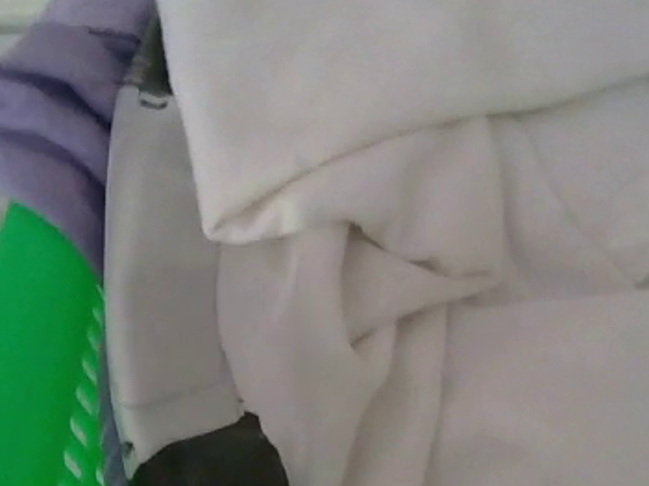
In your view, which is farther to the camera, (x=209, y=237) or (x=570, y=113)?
(x=570, y=113)

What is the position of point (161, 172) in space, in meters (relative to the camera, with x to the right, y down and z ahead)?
(-0.035, -0.015, 0.162)

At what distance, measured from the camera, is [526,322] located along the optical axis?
14.8 centimetres

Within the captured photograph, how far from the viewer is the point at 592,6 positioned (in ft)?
0.725

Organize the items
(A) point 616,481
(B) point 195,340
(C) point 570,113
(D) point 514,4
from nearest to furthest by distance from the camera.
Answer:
(A) point 616,481 → (B) point 195,340 → (C) point 570,113 → (D) point 514,4

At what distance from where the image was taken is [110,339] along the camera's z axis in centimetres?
13.6

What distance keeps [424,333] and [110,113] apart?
0.091 m

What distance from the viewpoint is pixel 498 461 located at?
0.406ft

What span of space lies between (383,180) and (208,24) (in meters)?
0.067

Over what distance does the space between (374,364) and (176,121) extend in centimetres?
7.6

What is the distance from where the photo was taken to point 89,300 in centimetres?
15.1

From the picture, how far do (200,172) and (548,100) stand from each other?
92mm

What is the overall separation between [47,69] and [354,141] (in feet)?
0.251

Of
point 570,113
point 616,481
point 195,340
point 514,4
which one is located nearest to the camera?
point 616,481

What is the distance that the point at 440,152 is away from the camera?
0.547 ft

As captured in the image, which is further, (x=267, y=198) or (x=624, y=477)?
(x=267, y=198)

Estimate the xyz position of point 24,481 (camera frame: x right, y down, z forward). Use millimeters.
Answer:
(-49, 39, 119)

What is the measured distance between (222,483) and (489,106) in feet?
0.368

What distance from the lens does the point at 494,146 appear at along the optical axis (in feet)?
0.571

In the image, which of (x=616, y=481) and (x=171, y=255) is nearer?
(x=616, y=481)

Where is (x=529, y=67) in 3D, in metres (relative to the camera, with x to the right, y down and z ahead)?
(0.055, -0.046, 0.195)

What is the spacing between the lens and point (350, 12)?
0.664 ft

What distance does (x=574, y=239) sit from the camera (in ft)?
0.537
